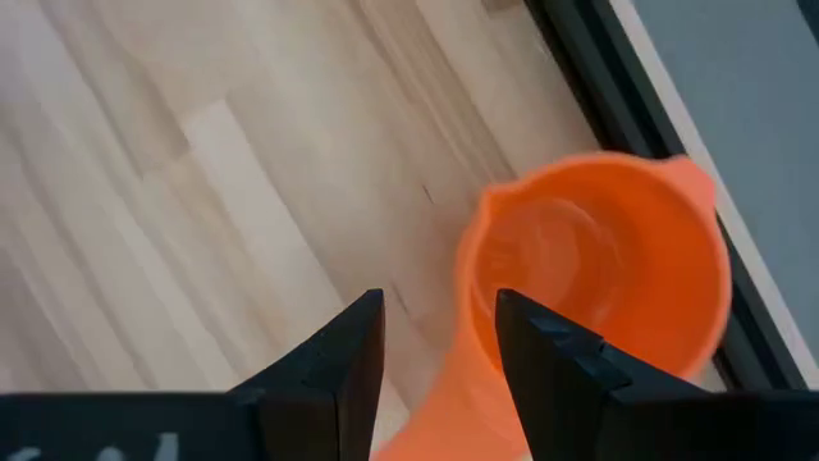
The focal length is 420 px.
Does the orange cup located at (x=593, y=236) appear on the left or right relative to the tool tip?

right

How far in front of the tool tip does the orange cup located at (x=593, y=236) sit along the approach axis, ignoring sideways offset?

Looks like 6.9 centimetres.

